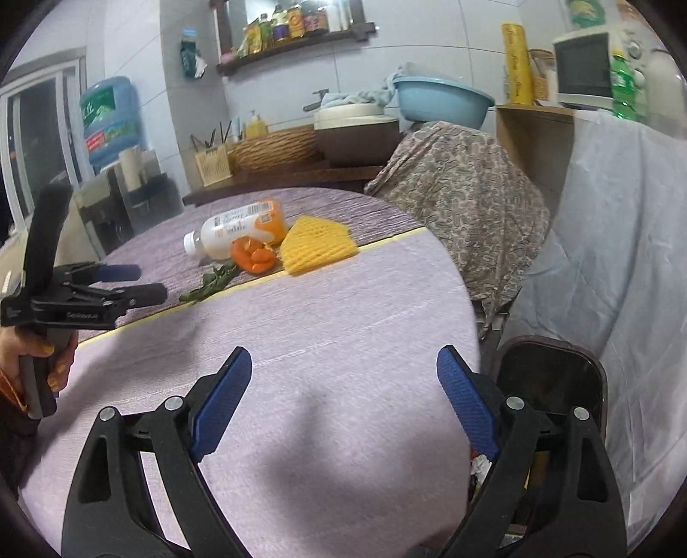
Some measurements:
<question>Locate the brown trash bin and estimate the distance from the camera (m).</question>
<answer>(554, 378), 0.33 meters</answer>
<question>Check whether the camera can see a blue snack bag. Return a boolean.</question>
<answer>False</answer>
<question>how far away is the leaf from the camera in this shot
Answer in m.</question>
<answer>Measured from the camera, the leaf is 0.28 meters away.</answer>
<question>how far the spot at pixel (548, 236) from the bottle at pixel (241, 228)
Answer in m.</question>
<answer>Straight-line distance, the spot at pixel (548, 236) to the bottle at pixel (241, 228): 0.67 meters.</answer>
